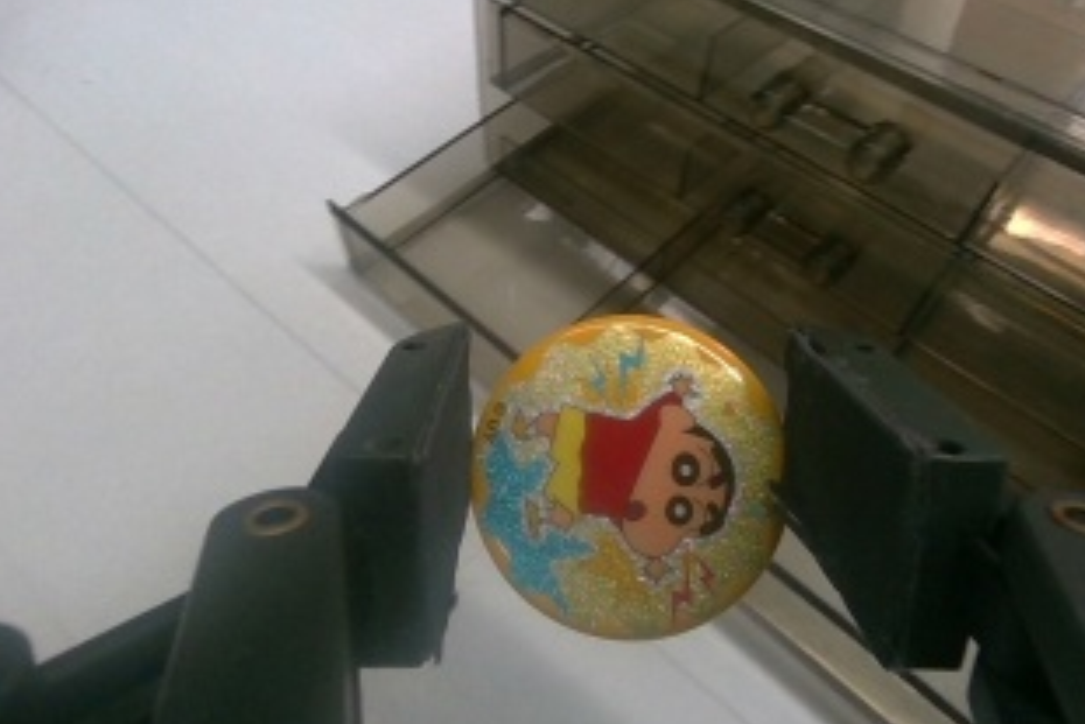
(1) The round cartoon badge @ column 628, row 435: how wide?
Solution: approx. 3.6 centimeters
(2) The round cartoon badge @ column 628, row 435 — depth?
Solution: approx. 8.7 centimeters
